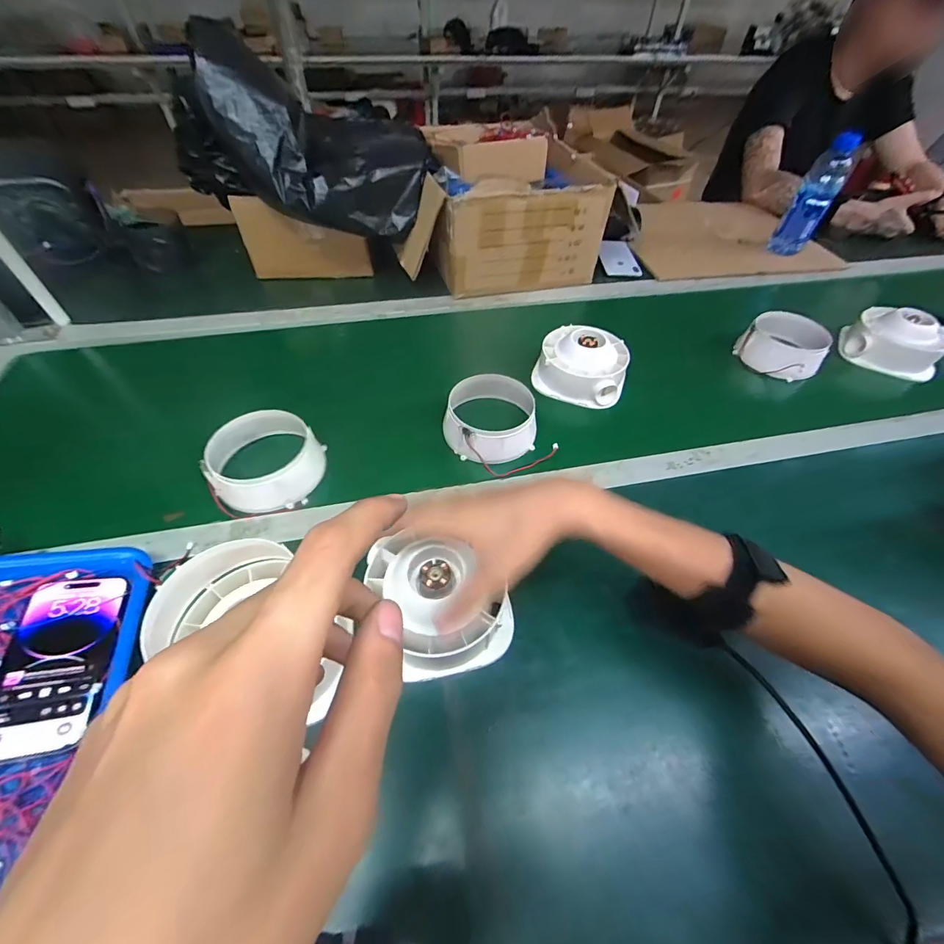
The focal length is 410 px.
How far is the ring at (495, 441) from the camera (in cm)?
55.0
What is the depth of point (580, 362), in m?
0.60
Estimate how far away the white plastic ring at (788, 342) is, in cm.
67.8
